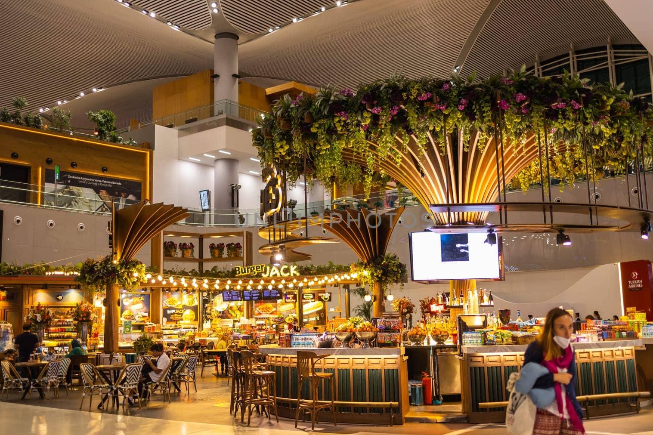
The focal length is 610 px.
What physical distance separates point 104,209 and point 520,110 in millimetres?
15495

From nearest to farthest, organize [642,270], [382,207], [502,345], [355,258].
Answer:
1. [502,345]
2. [642,270]
3. [382,207]
4. [355,258]

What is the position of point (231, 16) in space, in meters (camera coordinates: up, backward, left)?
(7.69, -23.23, 3.64)

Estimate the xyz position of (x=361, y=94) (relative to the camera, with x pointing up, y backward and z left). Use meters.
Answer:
(1.54, -7.61, -0.44)

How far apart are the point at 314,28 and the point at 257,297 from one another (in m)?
11.9

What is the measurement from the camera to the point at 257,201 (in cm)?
2818

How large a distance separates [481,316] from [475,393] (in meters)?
1.20

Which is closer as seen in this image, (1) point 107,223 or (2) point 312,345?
(2) point 312,345

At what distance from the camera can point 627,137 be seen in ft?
26.4

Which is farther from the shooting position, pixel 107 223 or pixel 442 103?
pixel 107 223

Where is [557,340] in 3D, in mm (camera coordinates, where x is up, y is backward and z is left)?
(-731, -3593, -1377)

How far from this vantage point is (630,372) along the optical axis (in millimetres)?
7856

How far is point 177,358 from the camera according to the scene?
38.5 ft

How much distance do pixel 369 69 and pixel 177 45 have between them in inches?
342

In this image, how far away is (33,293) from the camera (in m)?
16.6

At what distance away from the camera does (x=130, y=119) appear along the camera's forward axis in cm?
3384

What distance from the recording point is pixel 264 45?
1051 inches

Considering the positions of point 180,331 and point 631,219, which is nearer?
point 631,219

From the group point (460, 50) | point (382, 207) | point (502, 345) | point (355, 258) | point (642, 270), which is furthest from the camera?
point (460, 50)

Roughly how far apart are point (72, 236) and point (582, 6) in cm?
1885

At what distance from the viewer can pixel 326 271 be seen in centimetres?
1705

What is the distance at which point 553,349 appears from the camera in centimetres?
360

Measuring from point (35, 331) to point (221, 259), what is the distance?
7.51 meters
